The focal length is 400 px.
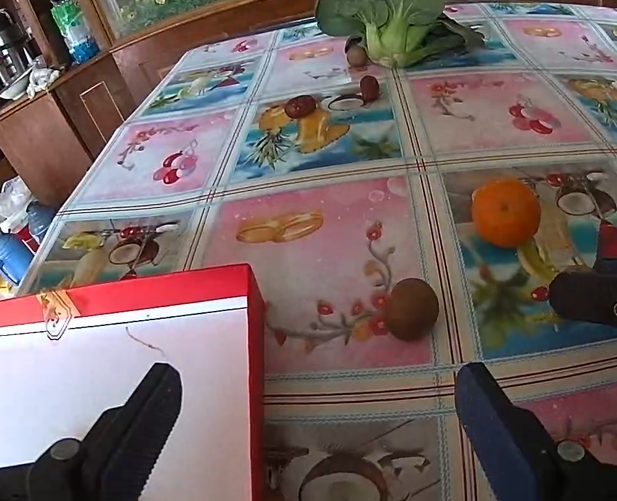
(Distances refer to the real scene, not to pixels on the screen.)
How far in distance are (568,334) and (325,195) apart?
0.16m

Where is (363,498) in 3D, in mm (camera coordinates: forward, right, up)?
(127, 20, -91)

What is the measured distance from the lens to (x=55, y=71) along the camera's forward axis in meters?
1.08

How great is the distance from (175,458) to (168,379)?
71 mm

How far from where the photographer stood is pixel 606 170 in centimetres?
20.6

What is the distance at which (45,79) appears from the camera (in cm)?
106.4

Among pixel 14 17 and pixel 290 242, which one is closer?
pixel 290 242

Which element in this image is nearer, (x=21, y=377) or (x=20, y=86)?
(x=21, y=377)

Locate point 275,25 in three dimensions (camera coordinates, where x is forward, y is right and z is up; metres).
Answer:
(1.097, -0.105, 0.698)

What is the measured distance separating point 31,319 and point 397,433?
0.22 meters

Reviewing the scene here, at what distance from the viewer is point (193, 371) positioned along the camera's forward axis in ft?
0.57

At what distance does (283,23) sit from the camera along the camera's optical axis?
3.575 ft

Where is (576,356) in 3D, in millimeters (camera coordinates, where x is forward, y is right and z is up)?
(140, 116, -45)

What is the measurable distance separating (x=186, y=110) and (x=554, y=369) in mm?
403

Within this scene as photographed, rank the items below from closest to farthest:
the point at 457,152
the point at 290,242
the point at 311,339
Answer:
the point at 311,339 → the point at 290,242 → the point at 457,152

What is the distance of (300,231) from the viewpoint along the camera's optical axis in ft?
0.76

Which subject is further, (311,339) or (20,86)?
(20,86)

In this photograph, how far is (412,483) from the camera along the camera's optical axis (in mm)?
126

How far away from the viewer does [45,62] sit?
1139 millimetres

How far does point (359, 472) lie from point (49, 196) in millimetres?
1736

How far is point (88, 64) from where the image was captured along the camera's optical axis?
1115 mm

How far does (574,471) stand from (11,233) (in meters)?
1.82

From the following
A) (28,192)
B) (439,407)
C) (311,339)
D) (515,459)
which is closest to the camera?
(515,459)
